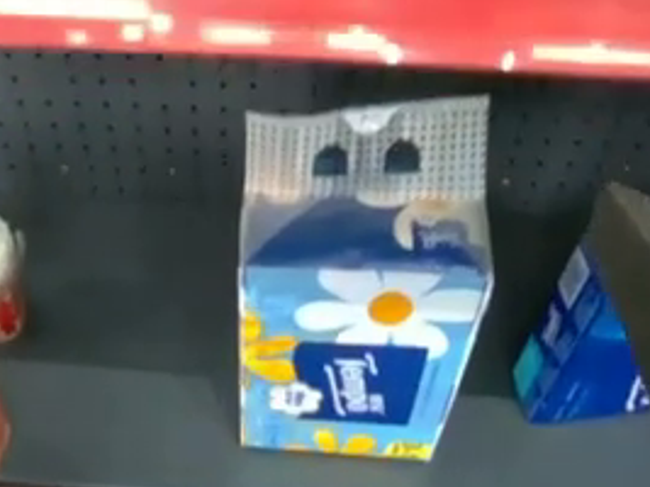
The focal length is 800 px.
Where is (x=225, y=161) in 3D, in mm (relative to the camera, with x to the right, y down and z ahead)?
(-89, -72, 702)

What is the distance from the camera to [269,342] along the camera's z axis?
1.545 feet

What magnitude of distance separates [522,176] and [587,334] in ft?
0.73

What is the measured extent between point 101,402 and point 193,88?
0.26m

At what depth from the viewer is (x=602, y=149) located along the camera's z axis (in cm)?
69.9

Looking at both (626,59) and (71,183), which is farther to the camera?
(71,183)

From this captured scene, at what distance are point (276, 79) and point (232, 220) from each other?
0.14m

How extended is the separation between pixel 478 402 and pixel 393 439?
0.309 feet

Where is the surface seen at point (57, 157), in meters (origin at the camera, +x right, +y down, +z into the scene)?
(-0.241, -0.078, 0.697)

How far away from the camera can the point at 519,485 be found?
57.9 cm

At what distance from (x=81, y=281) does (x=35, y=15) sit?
0.46 m

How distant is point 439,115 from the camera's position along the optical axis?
0.44m

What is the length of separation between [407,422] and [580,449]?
14.9 cm

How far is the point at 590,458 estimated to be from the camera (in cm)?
60.1

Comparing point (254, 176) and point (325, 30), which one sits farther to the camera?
point (254, 176)

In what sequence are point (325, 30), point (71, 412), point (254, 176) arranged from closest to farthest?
point (325, 30)
point (254, 176)
point (71, 412)

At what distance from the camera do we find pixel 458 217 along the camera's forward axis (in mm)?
452

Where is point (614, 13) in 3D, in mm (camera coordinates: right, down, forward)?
(82, -66, 243)

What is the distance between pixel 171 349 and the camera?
623mm

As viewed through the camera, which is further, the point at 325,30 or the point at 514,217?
the point at 514,217

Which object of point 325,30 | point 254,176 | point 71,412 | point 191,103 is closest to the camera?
point 325,30

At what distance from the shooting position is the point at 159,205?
2.378ft

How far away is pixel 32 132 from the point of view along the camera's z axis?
0.68 meters
